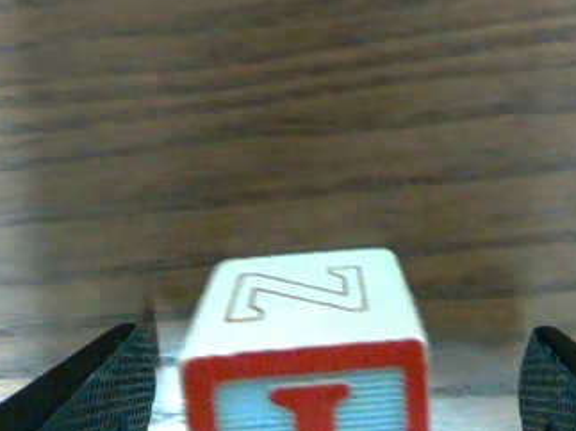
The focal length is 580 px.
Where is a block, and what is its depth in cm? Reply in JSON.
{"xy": [305, 342], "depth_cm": 6.7}
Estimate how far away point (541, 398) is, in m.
0.09
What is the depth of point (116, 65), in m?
0.09
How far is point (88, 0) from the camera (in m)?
0.09
